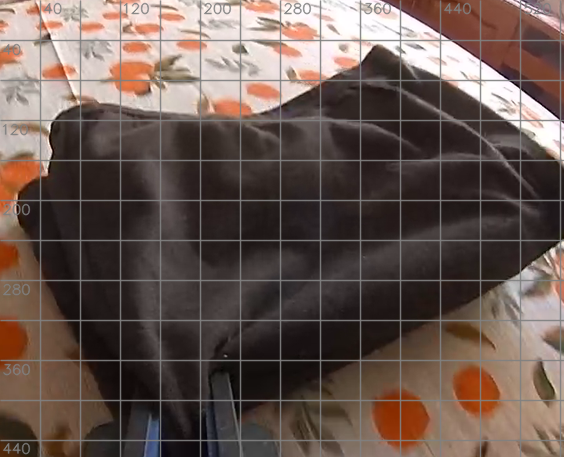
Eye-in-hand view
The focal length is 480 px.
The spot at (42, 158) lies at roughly 0.198 metres from the camera.
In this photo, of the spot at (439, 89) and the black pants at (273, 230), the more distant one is the spot at (439, 89).
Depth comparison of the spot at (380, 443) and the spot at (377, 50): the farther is the spot at (377, 50).
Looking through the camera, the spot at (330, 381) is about 0.150 metres away.
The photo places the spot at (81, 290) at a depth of 0.128 metres.
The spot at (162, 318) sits 0.114 metres from the camera.
